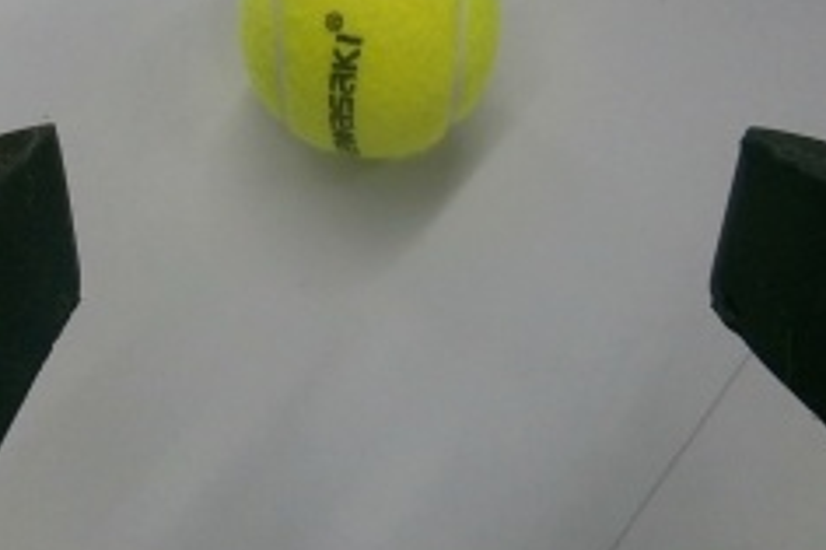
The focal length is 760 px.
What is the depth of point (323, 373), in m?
0.192
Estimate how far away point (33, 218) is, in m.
0.087
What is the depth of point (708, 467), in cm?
18.8
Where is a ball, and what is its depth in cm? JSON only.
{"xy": [369, 22], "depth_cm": 16.5}
